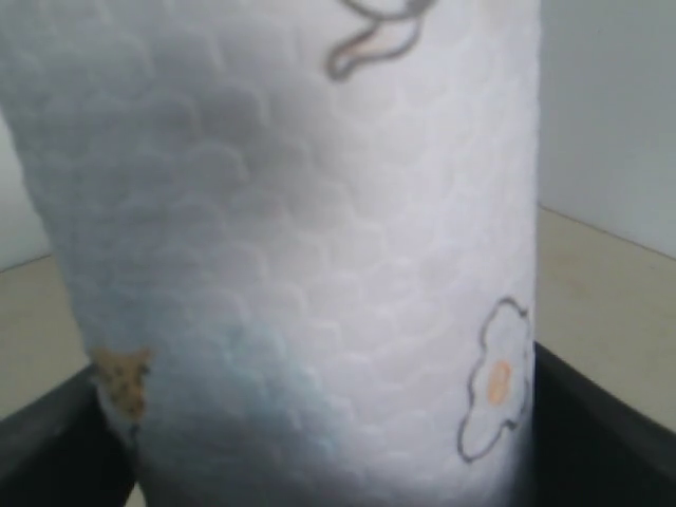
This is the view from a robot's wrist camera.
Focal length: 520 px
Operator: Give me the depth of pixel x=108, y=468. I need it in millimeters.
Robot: About 80 mm
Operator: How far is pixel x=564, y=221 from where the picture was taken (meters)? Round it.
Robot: About 0.54 m
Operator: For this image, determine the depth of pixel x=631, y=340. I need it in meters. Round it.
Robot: About 0.38 m
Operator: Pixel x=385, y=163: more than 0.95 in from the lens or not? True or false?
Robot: True
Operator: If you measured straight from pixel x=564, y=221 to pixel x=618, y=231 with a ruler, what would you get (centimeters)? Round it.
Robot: About 5 cm
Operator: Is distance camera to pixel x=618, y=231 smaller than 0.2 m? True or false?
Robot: False
